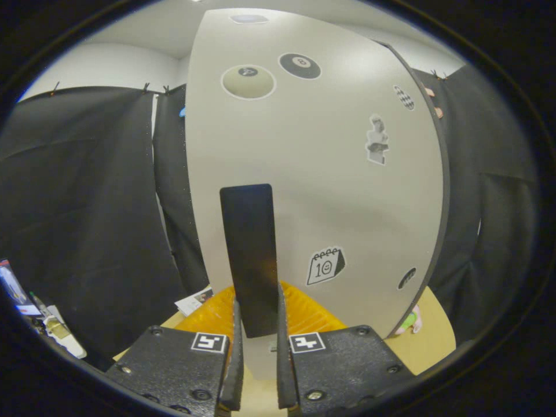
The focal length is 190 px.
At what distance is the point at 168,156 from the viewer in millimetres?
757

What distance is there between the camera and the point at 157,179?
776 mm

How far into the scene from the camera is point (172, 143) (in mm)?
748

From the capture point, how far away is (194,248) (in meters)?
0.795

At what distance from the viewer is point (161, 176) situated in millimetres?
772

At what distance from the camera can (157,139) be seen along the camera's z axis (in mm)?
750

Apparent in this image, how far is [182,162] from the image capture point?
756 millimetres

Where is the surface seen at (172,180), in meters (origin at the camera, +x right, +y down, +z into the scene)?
(-0.493, -0.152, 0.770)

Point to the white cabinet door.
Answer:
(310, 174)

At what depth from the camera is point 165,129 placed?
74.2cm
